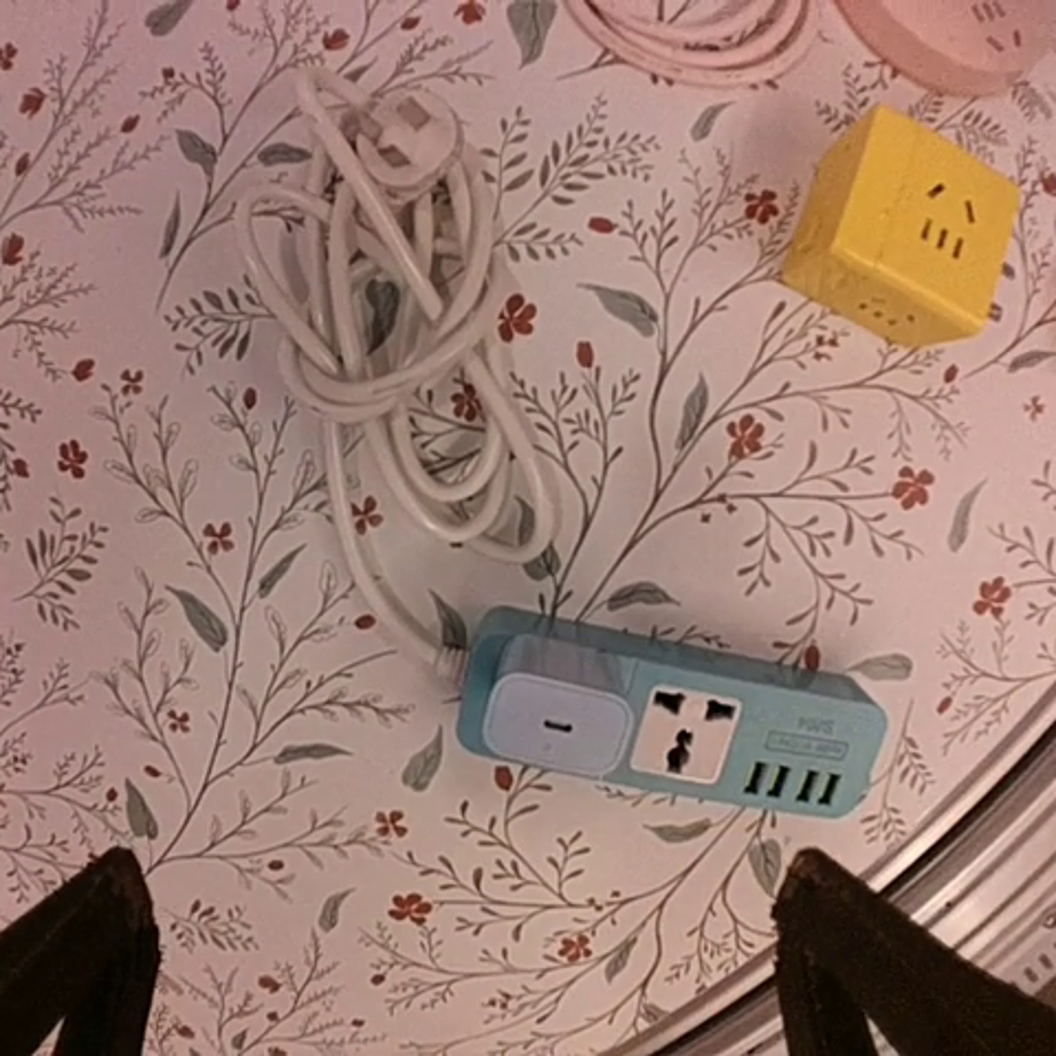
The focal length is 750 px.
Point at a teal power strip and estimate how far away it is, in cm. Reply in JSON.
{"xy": [570, 698], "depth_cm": 21.0}
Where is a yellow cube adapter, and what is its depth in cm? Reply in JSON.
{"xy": [909, 218], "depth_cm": 19.1}
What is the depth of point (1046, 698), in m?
0.259
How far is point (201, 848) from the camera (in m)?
0.317
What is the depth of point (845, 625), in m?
0.267
